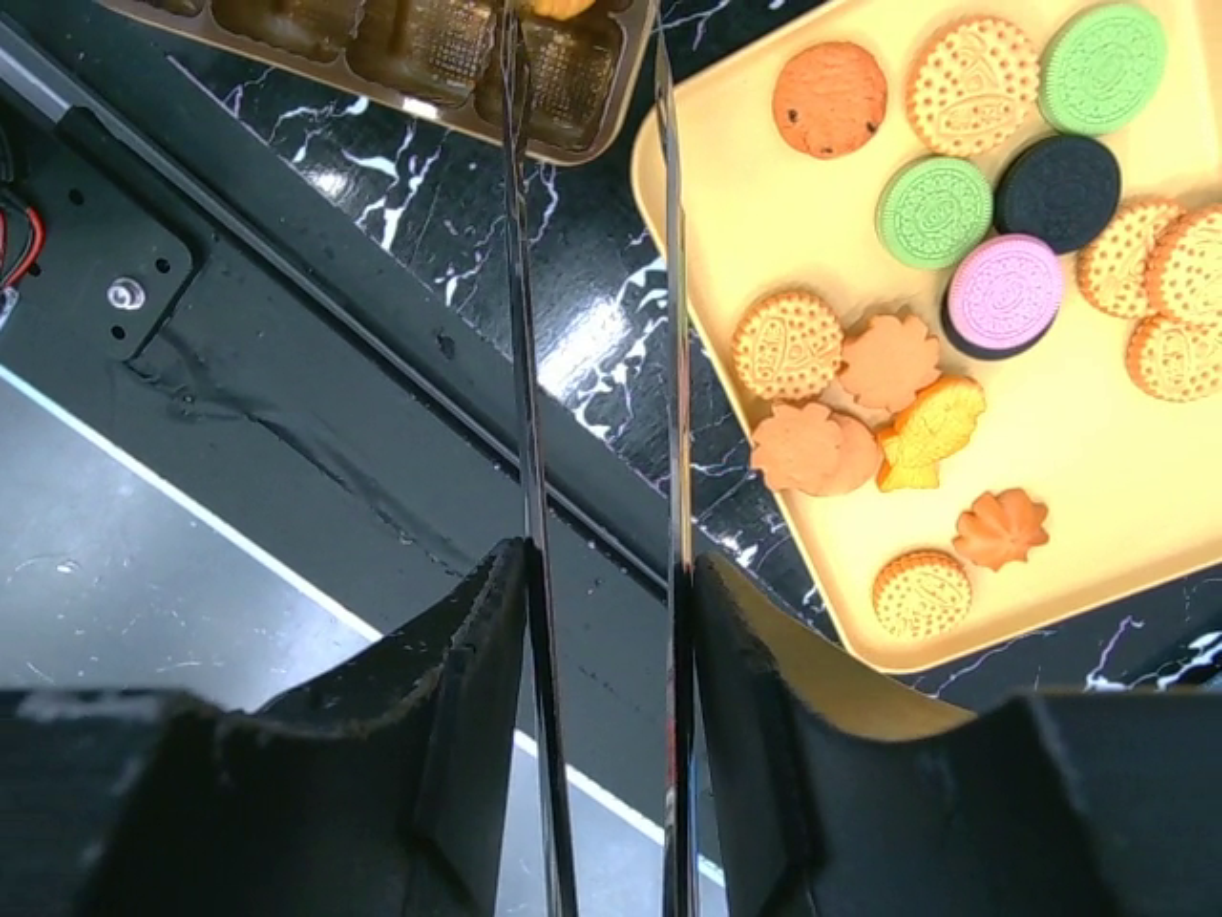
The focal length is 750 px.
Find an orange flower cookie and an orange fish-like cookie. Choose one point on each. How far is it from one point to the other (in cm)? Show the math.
Orange flower cookie: pixel (1003, 526), depth: about 35.6 cm
Orange fish-like cookie: pixel (936, 428), depth: about 32.8 cm
Offset in the image plane: about 6.3 cm
Depth offset = 35.6 - 32.8 = 2.8 cm
Total distance = sqrt(offset in the image plane^2 + depth offset^2) = sqrt(6.3^2 + 2.8^2) = 6.9 cm
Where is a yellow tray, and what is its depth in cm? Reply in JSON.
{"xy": [1121, 463], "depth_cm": 35.1}
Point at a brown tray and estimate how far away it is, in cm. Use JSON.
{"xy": [417, 56], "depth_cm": 26.1}
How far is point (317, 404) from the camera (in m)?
0.346
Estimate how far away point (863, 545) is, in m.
0.373
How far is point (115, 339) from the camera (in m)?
0.329
